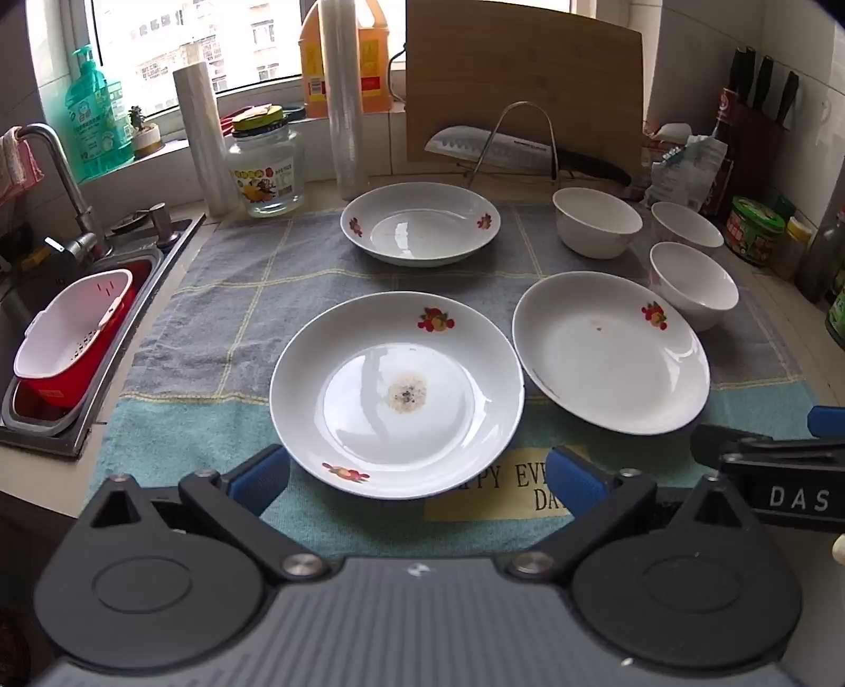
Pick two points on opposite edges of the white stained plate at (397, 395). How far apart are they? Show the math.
True span ≈ 18.0 cm
Edges: (270, 395), (523, 395)
Span in pixels = 523 − 270 = 253 px
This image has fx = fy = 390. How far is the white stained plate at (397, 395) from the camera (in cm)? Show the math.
Depth = focal length × true span ÷ span in pixels = 390 × 18.0 ÷ 253 = 27.7 cm
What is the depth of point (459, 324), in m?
0.325
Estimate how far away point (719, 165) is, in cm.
42.8
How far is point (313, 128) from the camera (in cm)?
52.2
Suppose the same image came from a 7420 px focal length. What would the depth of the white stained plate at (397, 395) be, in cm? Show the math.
Depth = focal length × true span ÷ span in pixels = 7420 × 18.0 ÷ 253 = 527.9 cm
